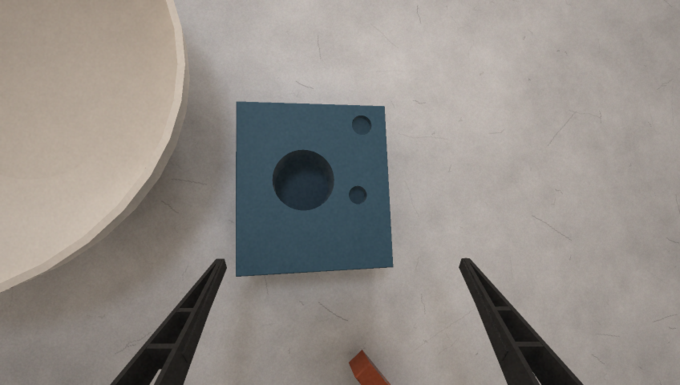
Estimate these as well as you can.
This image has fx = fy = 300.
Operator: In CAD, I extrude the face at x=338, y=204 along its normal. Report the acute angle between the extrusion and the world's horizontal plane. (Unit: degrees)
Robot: 90
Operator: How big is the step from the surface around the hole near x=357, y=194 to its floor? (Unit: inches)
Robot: 0.2
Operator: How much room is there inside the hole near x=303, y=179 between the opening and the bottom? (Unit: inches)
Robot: 1.0
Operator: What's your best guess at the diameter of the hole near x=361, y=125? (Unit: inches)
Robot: 0.4
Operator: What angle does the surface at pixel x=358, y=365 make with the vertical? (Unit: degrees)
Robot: 0
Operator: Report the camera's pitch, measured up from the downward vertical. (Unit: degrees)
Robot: 11
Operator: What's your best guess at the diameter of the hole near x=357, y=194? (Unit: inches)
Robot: 0.4
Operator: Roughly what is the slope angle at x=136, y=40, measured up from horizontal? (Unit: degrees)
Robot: 39
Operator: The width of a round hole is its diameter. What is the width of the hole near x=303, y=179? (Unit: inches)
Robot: 1.2
